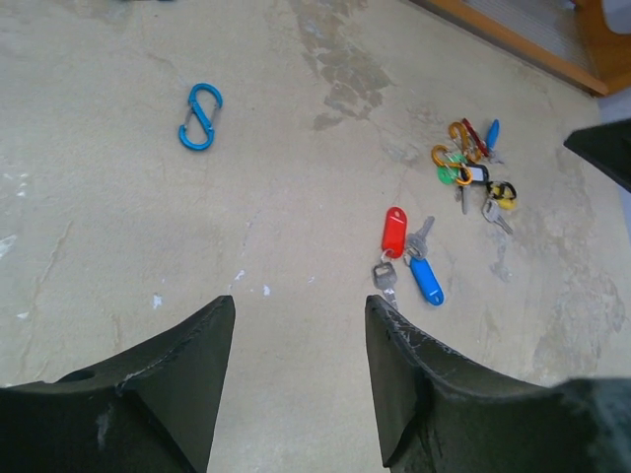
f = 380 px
Prompt: The spot at column 605, row 59 and the spot at column 566, row 284: distance (metres)?
Response: Around 0.417 m, point to point.

Prompt: The spot at column 401, row 129 and the spot at column 393, row 236: distance (metres)?
Response: Around 0.113 m, point to point.

Prompt: The spot at column 435, row 144 and the spot at column 541, row 158: distance (metres)?
Response: Around 0.209 m, point to point.

Prompt: Out of the spot at column 393, row 236 and the spot at column 541, row 158, which is closer in?
Response: It's the spot at column 393, row 236.

Prompt: How far is the spot at column 566, row 284 from where the picture was taken (metres)?
Response: Maybe 0.475 m.

